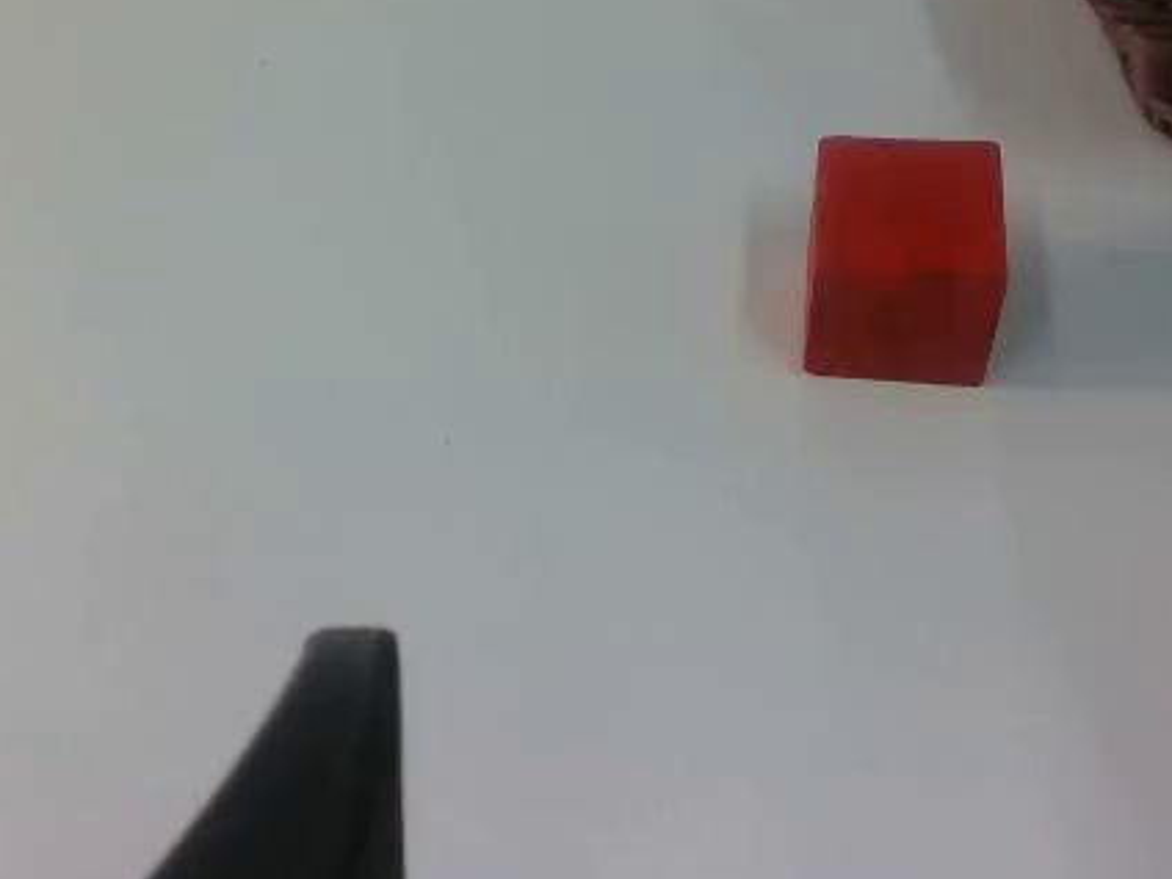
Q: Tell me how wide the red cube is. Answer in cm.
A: Probably around 5cm.
